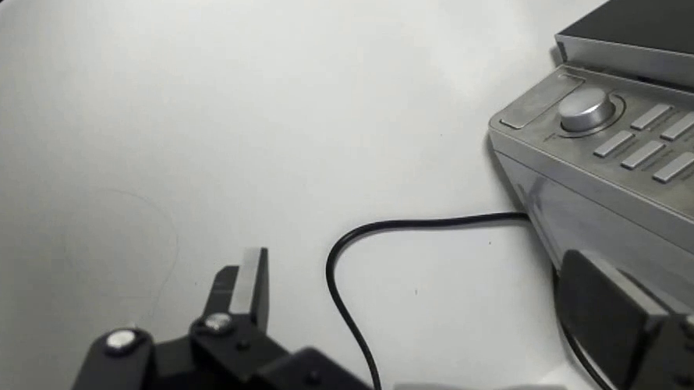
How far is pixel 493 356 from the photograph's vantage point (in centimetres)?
55.1

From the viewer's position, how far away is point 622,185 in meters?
0.305

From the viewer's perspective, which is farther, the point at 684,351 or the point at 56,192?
the point at 56,192

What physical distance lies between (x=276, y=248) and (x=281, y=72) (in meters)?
0.141

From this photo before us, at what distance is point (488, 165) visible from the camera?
1.522 ft

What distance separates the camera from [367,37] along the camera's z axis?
1.289ft

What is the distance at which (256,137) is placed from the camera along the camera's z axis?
1.293 feet

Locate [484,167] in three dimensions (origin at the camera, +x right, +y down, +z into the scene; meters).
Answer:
(0.116, -0.023, 0.464)

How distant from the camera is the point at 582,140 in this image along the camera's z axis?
1.154 ft

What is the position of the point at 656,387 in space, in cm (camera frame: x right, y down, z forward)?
(5.0, 3.1, 9.1)

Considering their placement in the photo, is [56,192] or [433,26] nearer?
[56,192]

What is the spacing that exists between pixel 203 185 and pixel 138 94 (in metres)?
0.080

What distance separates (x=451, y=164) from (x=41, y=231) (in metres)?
0.322

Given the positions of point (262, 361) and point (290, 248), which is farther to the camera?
point (290, 248)

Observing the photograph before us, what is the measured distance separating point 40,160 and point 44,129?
0.074 ft

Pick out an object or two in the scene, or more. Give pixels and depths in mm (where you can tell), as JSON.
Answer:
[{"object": "control panel", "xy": [624, 149], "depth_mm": 327}, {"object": "black cord", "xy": [331, 267]}]

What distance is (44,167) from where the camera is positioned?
35.6 centimetres

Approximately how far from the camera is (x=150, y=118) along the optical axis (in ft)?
1.202
